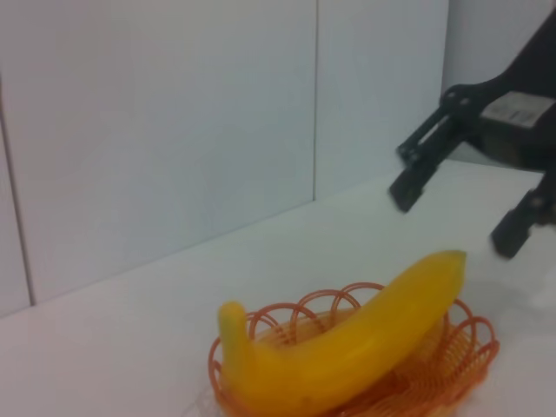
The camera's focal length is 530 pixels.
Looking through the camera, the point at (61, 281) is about 0.467 meters away.
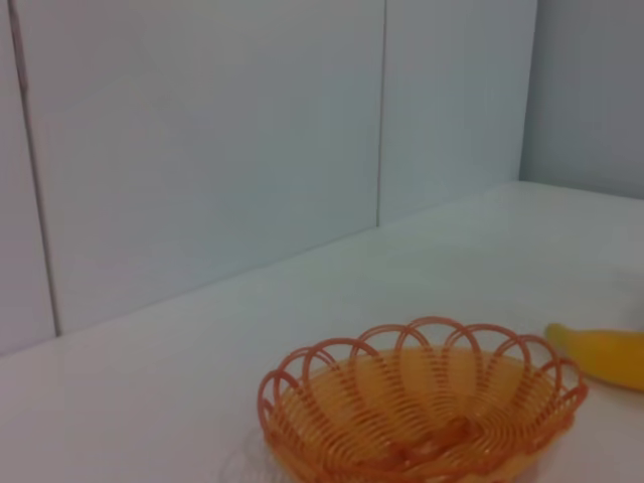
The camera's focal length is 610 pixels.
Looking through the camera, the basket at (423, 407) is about 0.352 meters away.
